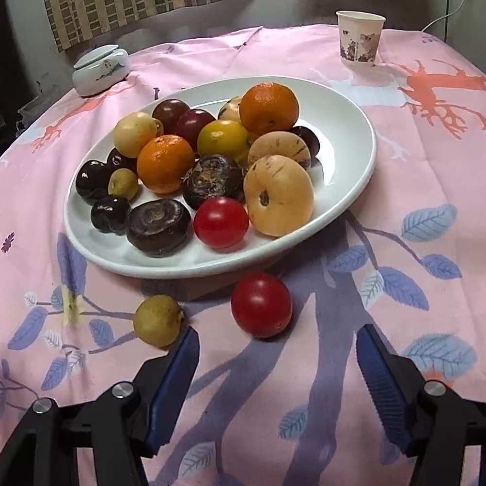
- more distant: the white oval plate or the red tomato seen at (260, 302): The white oval plate
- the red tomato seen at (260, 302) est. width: 29 mm
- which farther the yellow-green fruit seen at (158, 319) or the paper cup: The paper cup
